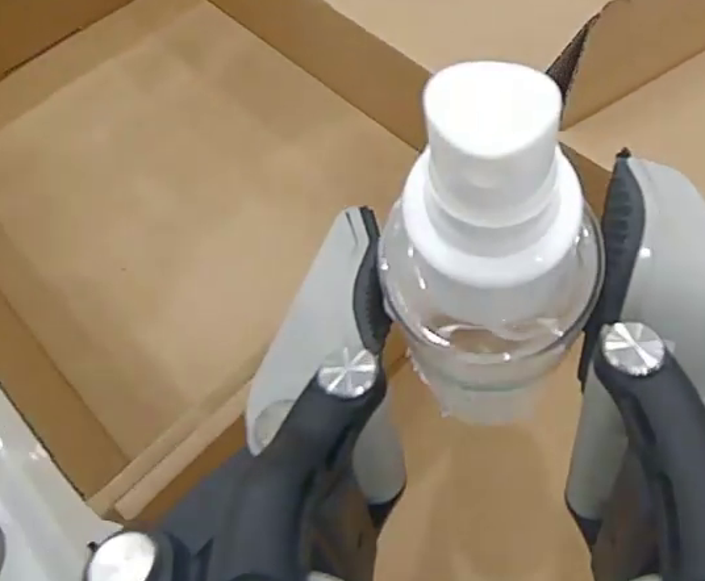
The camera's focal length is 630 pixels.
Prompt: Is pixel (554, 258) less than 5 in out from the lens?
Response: yes

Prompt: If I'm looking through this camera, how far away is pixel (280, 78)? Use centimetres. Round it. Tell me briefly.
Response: Measured from the camera, pixel (280, 78) is 39 cm away.

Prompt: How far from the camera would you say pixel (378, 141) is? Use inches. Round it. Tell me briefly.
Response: Pixel (378, 141) is at a depth of 14 in.

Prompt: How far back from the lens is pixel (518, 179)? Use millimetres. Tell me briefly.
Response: Seen from the camera, pixel (518, 179) lies at a depth of 79 mm.

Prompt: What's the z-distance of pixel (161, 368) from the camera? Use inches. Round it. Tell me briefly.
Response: The distance between the lens and pixel (161, 368) is 13 in.

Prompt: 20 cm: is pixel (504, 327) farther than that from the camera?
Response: no

